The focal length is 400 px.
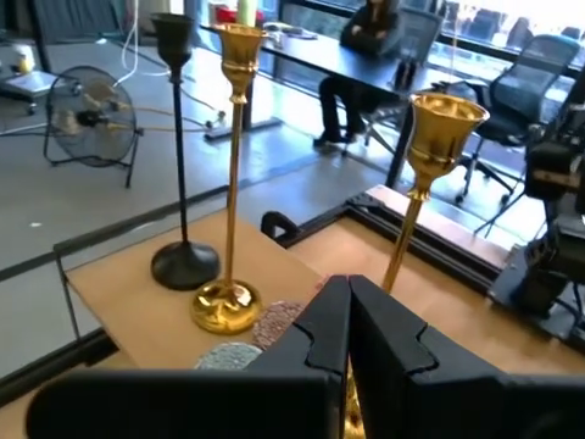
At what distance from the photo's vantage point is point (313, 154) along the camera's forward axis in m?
3.008

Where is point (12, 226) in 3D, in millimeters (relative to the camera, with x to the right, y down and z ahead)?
(-1322, 32, 1904)

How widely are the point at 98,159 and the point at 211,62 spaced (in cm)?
237.0

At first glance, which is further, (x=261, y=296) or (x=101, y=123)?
(x=101, y=123)

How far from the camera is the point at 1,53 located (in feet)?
10.291

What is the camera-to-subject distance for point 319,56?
2.250 meters

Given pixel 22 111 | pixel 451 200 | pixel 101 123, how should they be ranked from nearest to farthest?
1. pixel 101 123
2. pixel 451 200
3. pixel 22 111

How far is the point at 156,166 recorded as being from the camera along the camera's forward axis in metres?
2.543

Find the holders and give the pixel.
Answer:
(234, 183)

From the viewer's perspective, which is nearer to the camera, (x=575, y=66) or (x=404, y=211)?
(x=404, y=211)

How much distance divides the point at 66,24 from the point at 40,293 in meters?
3.521

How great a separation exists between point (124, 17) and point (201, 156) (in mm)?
2682

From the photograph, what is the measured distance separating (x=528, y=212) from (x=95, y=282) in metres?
2.864

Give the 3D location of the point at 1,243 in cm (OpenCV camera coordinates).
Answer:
(-130.1, 10.7, 180.3)

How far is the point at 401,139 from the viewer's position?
2.259 m

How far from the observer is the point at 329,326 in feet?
0.240

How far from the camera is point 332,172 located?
280.1 cm

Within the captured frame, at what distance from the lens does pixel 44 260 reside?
1.743m
